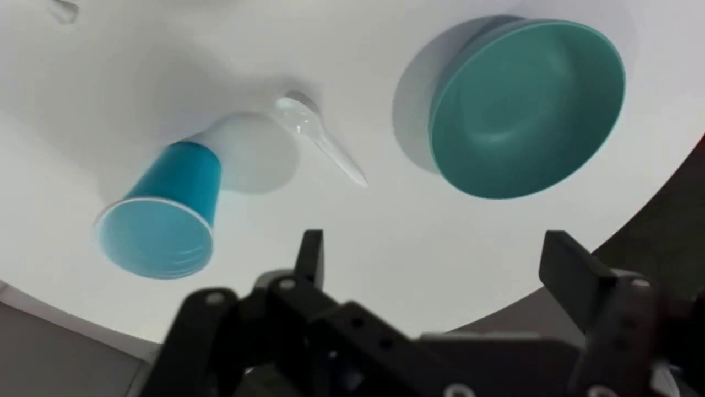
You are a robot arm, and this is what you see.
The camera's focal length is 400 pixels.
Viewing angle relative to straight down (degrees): 38
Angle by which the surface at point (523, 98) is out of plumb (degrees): 88
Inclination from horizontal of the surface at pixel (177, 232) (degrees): 12
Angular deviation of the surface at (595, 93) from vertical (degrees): 21
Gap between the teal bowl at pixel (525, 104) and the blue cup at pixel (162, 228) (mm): 200
